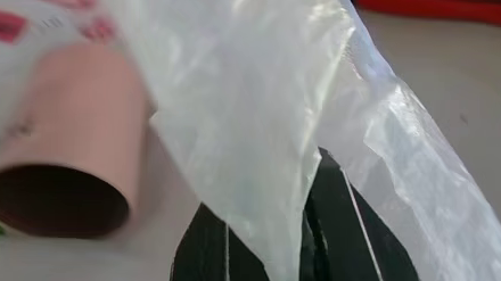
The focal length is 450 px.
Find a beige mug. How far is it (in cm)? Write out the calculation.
Position in the image: (70, 155)
Endpoints: (16, 117), (139, 175)
Apparent size = √((139 - 16)² + (175 - 117)²) = 136 px
True size ≈ 6.9 cm
Depth = focal length × true size / apparent size = 450 × 6.9 / 136 = 22.8 cm
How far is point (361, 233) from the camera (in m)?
0.063
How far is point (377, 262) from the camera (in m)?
0.060
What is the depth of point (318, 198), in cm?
6.7
